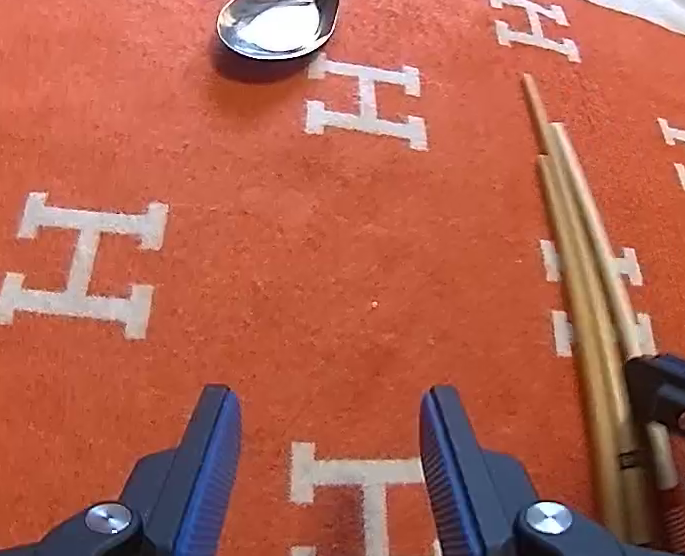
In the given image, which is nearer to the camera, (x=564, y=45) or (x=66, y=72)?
(x=66, y=72)

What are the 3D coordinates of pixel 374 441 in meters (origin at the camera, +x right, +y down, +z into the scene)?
(0.009, 0.045, 0.166)

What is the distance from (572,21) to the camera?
0.937ft

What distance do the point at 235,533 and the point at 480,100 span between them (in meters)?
0.185

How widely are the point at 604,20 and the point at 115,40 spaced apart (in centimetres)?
25.3

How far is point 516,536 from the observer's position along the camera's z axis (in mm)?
80

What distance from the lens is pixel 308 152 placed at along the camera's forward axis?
20.5 cm

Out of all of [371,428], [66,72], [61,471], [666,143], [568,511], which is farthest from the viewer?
[666,143]

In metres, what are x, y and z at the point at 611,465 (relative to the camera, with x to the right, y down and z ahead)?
(0.084, 0.060, 0.175)

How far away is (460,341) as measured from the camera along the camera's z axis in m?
0.187

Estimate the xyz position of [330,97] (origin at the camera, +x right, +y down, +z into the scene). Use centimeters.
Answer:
(-0.4, -6.6, 21.9)

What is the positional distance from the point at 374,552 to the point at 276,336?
66mm

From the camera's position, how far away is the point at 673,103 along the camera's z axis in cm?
27.8

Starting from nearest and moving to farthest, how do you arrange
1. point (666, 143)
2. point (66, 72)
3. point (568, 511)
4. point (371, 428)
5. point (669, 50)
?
point (568, 511)
point (371, 428)
point (66, 72)
point (666, 143)
point (669, 50)

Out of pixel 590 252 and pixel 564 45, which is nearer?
pixel 590 252

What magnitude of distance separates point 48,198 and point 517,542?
162 millimetres

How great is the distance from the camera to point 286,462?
0.519 ft

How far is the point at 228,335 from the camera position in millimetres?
170

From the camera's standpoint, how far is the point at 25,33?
20.1 centimetres

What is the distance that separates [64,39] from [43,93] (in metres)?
0.029

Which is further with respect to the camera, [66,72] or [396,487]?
[66,72]

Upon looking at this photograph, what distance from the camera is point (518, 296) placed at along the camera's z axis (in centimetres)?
19.9
